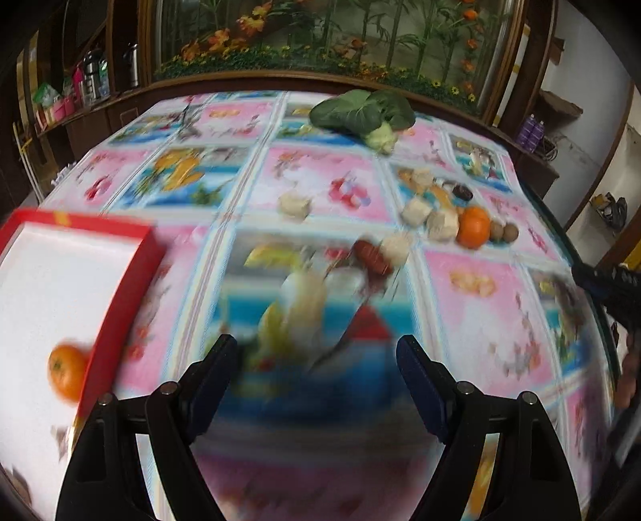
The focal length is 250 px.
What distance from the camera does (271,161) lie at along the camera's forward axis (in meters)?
0.23

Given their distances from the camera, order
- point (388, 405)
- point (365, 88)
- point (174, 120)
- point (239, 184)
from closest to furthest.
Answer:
1. point (388, 405)
2. point (239, 184)
3. point (174, 120)
4. point (365, 88)

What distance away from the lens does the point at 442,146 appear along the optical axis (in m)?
0.33

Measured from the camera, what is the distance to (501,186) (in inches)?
12.45

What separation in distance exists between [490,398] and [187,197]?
0.776 ft

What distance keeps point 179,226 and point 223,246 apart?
4.6cm

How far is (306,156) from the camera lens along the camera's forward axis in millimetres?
247

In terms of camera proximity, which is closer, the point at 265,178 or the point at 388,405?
the point at 388,405

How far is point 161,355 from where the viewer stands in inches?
4.23

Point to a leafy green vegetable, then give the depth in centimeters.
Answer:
[364,114], 25.6 centimeters

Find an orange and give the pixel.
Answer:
(66, 373)

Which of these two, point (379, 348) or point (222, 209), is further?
point (222, 209)

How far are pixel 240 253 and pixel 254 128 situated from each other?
0.23 meters

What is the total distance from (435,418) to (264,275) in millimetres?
118

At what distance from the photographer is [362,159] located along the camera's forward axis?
26.1cm

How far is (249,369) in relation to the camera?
0.11 m

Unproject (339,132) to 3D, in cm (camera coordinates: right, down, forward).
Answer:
(3.1, -19.6, 30.8)

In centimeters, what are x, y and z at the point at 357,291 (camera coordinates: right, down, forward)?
(2.4, 1.2, 14.9)

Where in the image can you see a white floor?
[73,287]

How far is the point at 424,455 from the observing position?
9.2 cm
